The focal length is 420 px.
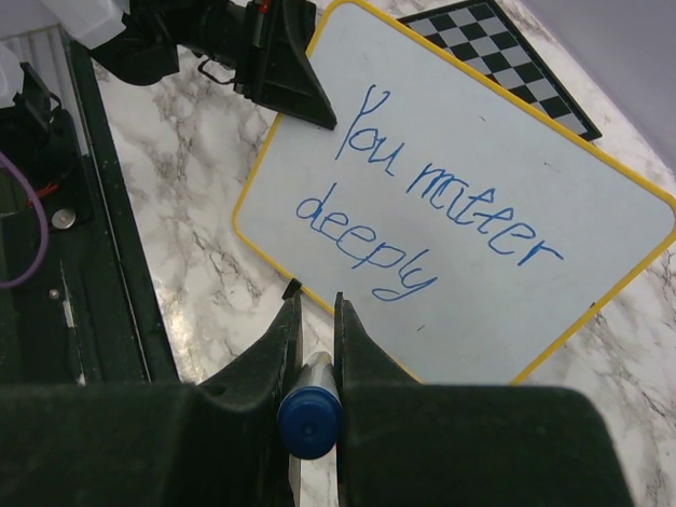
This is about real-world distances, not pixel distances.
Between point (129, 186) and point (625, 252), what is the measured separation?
0.574m

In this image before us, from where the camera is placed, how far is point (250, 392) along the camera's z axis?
72mm

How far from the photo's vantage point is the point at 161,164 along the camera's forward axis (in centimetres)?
58.7

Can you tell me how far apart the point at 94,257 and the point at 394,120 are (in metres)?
0.405

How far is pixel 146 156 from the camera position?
1.943 ft

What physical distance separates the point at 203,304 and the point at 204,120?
0.281 metres

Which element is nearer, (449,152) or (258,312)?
(449,152)

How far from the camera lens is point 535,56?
64.8cm

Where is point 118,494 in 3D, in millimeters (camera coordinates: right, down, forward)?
(-17, 18, 32)

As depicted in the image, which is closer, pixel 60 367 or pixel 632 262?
pixel 632 262

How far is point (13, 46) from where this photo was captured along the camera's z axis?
677mm

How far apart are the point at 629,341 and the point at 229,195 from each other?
52.6 cm

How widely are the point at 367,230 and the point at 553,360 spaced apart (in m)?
0.268

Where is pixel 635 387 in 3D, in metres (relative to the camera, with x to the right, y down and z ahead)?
(0.336, 0.151, 0.471)

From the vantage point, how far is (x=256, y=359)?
9.3cm

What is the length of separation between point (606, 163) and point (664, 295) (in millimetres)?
291

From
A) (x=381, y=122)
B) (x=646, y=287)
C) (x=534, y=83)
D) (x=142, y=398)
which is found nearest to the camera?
(x=142, y=398)

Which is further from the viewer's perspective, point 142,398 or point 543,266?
point 543,266

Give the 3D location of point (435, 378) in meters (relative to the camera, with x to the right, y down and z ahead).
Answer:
(0.100, 0.128, 0.434)

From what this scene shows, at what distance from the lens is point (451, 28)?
2.195 ft

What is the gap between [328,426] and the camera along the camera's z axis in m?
0.067

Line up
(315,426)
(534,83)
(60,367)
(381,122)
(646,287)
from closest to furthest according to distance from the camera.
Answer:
(315,426), (381,122), (60,367), (646,287), (534,83)

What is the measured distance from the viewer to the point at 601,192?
0.337m
